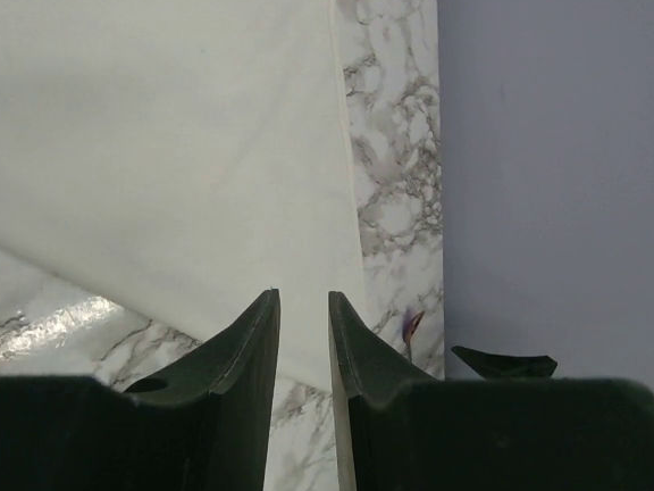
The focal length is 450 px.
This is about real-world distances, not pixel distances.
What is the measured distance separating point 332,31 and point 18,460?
0.446 m

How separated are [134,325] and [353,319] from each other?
0.222 metres

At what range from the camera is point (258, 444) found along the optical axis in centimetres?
10.4

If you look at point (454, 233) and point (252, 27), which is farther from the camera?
point (454, 233)

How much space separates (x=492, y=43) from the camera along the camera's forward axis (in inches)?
23.93

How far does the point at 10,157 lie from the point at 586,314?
692 millimetres

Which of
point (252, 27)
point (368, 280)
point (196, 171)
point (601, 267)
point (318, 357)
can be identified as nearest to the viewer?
point (196, 171)

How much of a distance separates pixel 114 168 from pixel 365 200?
0.290 meters

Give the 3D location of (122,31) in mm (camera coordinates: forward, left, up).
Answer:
(259, 121, 127)

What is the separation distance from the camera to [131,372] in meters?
0.290

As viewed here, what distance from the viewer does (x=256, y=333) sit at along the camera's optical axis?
103 mm

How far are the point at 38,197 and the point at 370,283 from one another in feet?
1.203

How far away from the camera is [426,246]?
644 mm

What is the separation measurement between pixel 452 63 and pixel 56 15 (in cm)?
54.1

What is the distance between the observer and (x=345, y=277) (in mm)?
480

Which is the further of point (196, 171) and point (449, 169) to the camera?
point (449, 169)

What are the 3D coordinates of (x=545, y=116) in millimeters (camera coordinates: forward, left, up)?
(596, -294, 173)

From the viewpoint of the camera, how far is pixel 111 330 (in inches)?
10.85

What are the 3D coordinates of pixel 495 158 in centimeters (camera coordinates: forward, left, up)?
(64.7, -24.5, 12.6)

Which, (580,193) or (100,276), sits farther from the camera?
(580,193)

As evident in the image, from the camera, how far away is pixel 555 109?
1.926ft

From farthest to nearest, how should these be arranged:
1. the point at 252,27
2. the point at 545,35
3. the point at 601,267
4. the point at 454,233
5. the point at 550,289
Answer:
the point at 454,233, the point at 550,289, the point at 601,267, the point at 545,35, the point at 252,27

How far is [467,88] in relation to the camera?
64.1cm
